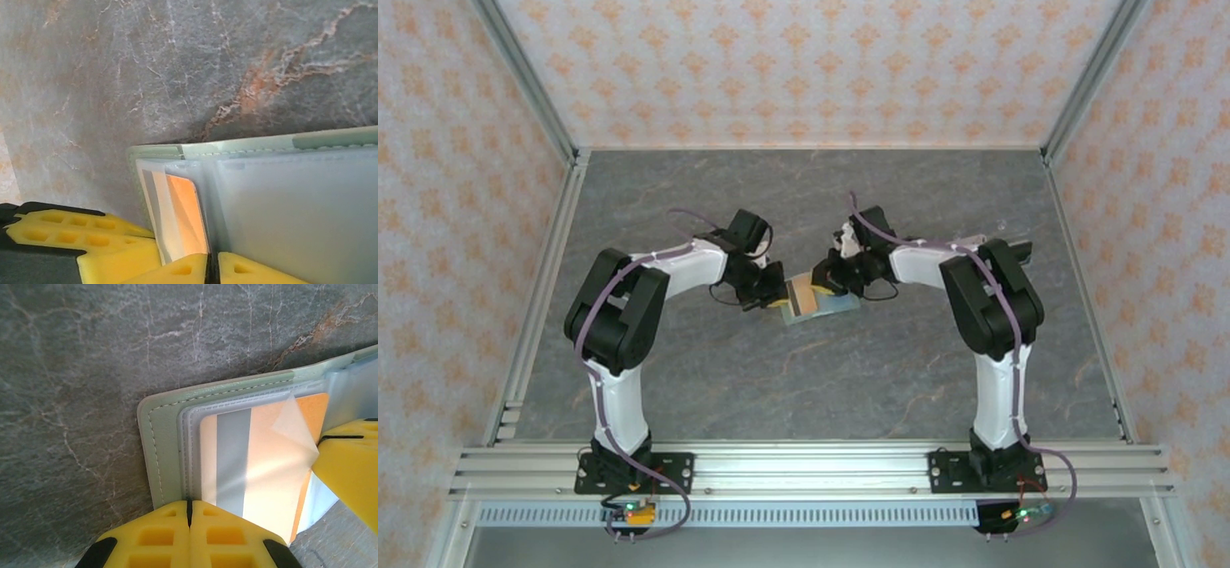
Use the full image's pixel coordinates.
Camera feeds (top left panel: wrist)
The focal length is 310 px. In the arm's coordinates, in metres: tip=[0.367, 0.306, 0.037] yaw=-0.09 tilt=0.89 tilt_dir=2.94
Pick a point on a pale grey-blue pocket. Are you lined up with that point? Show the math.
Pale grey-blue pocket: pixel (338, 216)
Where the gripper would land, going straight down: (231, 257)
Error right in the picture ~ 0.030 m
Error up in the picture ~ 0.028 m
Picture right, in the arm's axes = (cos(yaw), sin(yaw)) = (cos(-0.09), sin(-0.09)) = (0.996, -0.090)
Picture up, in the arm's axes = (-sin(yaw), cos(yaw)) = (0.090, 0.996)
Move = error right * picture right + error up * picture up = 0.030 * (0.996, -0.090) + 0.028 * (0.090, 0.996) = (0.032, 0.025) m
New position = tip + move = (0.367, 0.306) + (0.032, 0.025) = (0.399, 0.331) m
Distance to move = sqrt(0.032**2 + 0.025**2) = 0.041 m
Lined up (within 0.02 m)? 0.041 >= 0.02, so no
